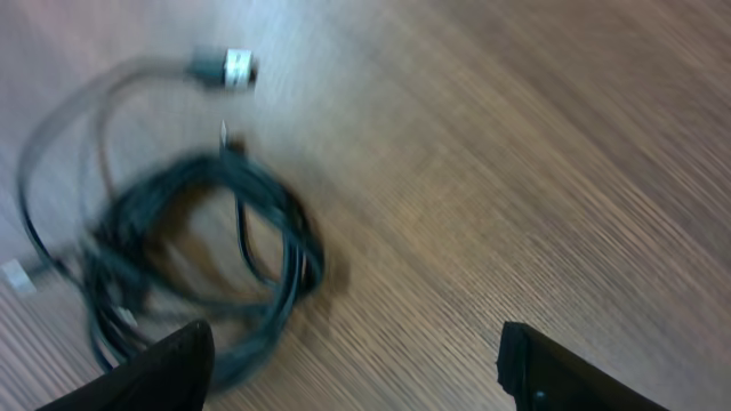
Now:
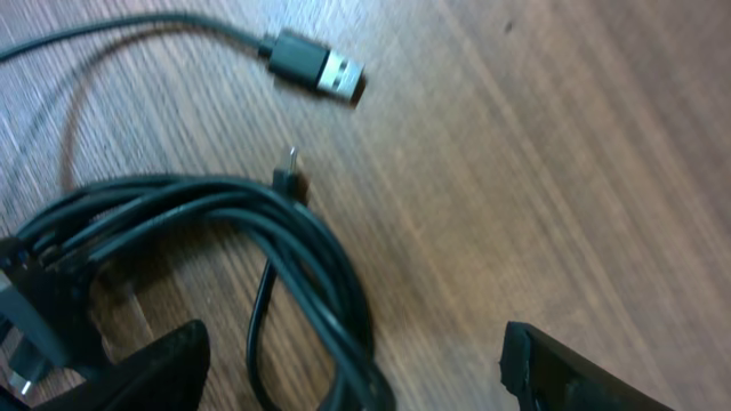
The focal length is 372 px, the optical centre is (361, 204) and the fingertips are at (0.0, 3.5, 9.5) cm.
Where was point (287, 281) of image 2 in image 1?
[249, 203]
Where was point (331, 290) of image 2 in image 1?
[269, 195]
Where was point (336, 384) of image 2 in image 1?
[284, 245]
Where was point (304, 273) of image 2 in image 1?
[256, 196]
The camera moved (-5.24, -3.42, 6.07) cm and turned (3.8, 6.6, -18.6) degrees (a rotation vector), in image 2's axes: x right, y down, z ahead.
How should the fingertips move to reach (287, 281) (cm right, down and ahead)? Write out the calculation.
Match in image 1: (249, 203)
Lens distortion: small
Without the rotation = (249, 203) rotated by (-3.8, -6.6, 18.6) degrees = (204, 183)
Parallax in y = 183 - 281 = -98 px
Pixels from centre = 183 - 204 = -21 px
Depth = (focal length * move down - pixels from centre * move ahead) / parallax = (372 * (-3.42) - (-21) * 6.07) / (-98) = (-1272.24 - (-127.47)) / (-98) = -1144.77 / (-98) = 11.7 cm
Right of the camera = (x - centre x) * depth / focal length = (287 - 361) * 11.7 / 372 = -2.3 cm
Down from the camera = (y - centre y) * depth / focal length = (281 - 204) * 11.7 / 372 = 2.4 cm
Offset = (right, down, depth) - fingertips = (-2.3, 2.4, 11.7) - (0.0, 3.5, 9.5) = (-2.3, -1.1, 2.2) cm
Between the fingers? no
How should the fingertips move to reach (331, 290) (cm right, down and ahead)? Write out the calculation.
Match in image 1: (269, 195)
Lens distortion: small
Without the rotation = (269, 195) rotated by (-3.8, -6.6, 18.6) degrees = (227, 182)
Parallax in y = 182 - 290 = -108 px
Pixels from centre = 182 - 204 = -22 px
Depth = (focal length * move down - pixels from centre * move ahead) / parallax = (372 * (-3.42) - (-22) * 6.07) / (-108) = (-1272.24 - (-133.54)) / (-108) = -1138.7 / (-108) = 10.5 cm
Right of the camera = (x - centre x) * depth / focal length = (331 - 361) * 10.5 / 372 = -0.8 cm
Down from the camera = (y - centre y) * depth / focal length = (290 - 204) * 10.5 / 372 = 2.4 cm
Offset = (right, down, depth) - fingertips = (-0.8, 2.4, 10.5) - (0.0, 3.5, 9.5) = (-0.8, -1.1, 1.0) cm
Between the fingers? maybe
